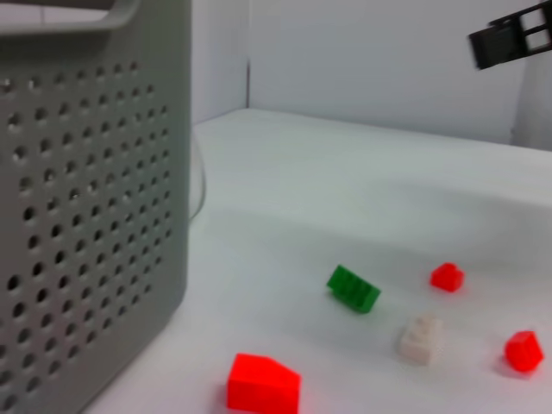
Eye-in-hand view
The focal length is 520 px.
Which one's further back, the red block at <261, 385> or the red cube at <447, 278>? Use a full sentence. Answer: Ranking the red block at <261, 385> and the red cube at <447, 278> by depth, the farther comes out as the red cube.
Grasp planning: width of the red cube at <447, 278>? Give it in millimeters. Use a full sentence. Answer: The real-world width of the red cube at <447, 278> is close to 17 mm.
